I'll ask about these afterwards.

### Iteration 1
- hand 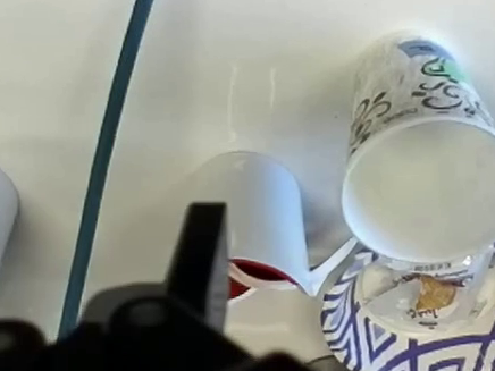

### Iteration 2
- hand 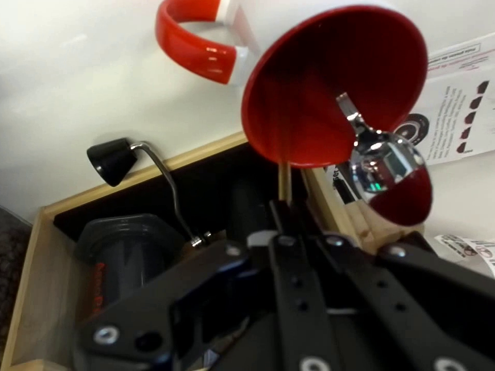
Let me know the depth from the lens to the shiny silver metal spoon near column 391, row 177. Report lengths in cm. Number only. 20
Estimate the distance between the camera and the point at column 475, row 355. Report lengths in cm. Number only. 8
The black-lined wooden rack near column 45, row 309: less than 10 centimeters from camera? nope
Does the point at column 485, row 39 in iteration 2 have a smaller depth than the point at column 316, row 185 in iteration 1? yep
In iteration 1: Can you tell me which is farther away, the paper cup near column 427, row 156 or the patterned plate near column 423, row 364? patterned plate
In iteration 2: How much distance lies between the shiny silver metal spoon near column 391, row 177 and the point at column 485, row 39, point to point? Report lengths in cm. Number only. 19
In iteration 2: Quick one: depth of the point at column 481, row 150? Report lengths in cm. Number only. 40
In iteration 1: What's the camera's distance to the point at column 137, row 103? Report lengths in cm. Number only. 50
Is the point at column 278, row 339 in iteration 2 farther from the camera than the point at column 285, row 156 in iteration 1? nope
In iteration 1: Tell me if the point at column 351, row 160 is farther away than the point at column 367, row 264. nope
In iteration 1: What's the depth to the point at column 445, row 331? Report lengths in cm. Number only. 57
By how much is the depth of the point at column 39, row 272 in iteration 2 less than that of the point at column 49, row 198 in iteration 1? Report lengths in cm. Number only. 24
